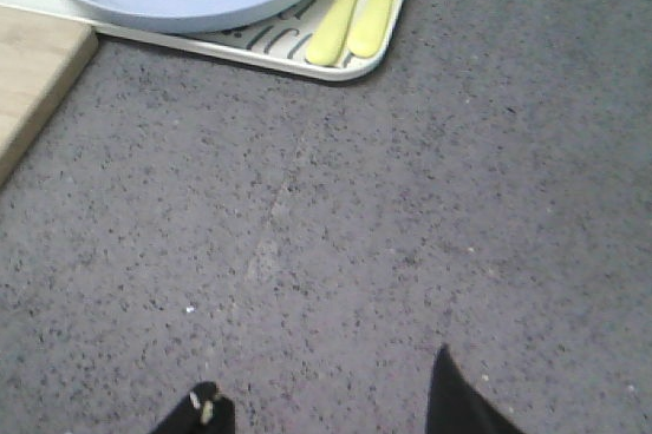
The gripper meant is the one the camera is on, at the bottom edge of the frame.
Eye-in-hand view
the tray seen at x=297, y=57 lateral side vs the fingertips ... Left
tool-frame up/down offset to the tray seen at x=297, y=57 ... Up: 0.062 meters
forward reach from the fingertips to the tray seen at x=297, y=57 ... 0.308 meters
